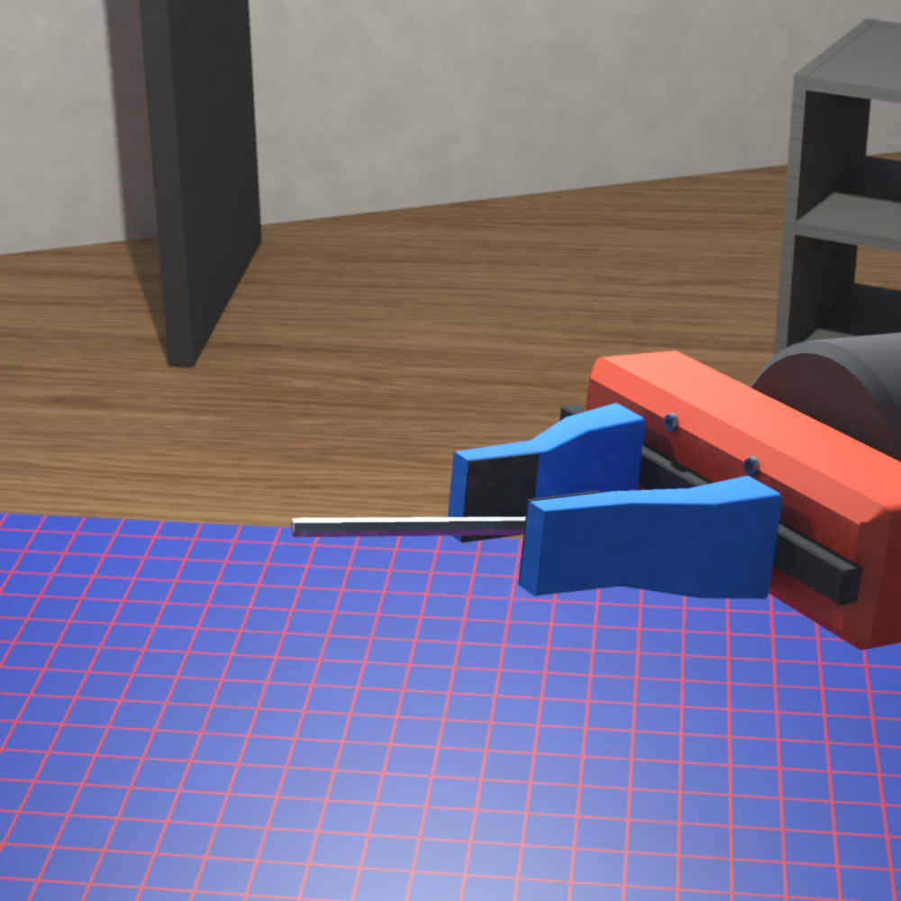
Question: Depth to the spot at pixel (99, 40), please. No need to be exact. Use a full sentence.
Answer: The spot at pixel (99, 40) is at a depth of 10 feet.

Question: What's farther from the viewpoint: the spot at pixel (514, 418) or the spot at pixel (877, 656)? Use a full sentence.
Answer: In terms of distance to the camera, between the spot at pixel (514, 418) and the spot at pixel (877, 656) the larger belongs to the spot at pixel (514, 418).

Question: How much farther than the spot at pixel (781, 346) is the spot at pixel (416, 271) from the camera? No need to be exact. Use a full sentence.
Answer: The depth of the spot at pixel (416, 271) minus the depth of the spot at pixel (781, 346) comes out to 4 feet.

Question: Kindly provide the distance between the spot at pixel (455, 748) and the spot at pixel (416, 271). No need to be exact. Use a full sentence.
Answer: The vector from the spot at pixel (455, 748) to the spot at pixel (416, 271) has a length of 8 feet.

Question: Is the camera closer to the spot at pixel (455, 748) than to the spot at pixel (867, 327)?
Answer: yes

